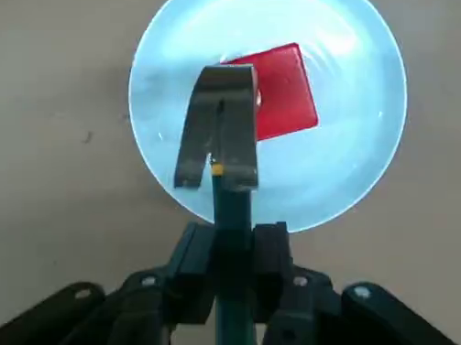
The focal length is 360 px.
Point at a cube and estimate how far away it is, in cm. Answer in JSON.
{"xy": [278, 92], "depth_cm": 20.3}
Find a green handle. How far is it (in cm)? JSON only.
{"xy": [233, 208], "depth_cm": 12.4}
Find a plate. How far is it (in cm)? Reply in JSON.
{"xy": [358, 143], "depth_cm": 25.5}
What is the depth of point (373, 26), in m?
0.236
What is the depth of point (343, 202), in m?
0.255
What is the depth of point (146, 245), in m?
0.279
